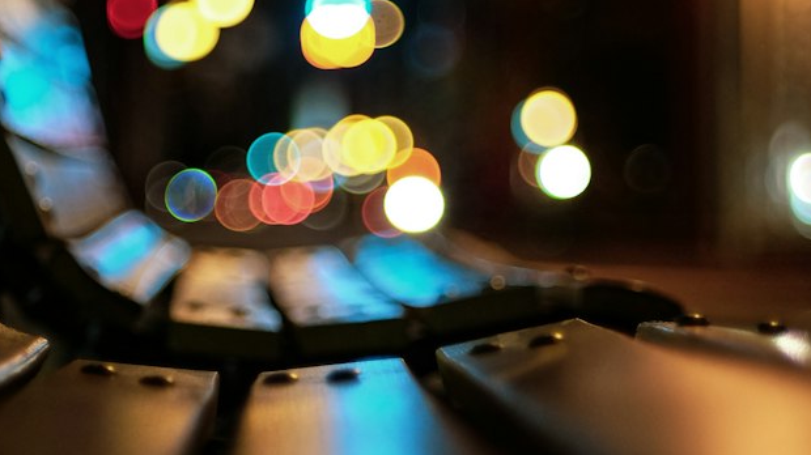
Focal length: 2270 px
Could you tell me the width of the bench seat slat at pixel (334, 305), in centimeters? Approx. 8 cm.
Compute the depth of the bench seat slat at pixel (334, 305) in camera coordinates. [centimeters] Approx. 186 cm.
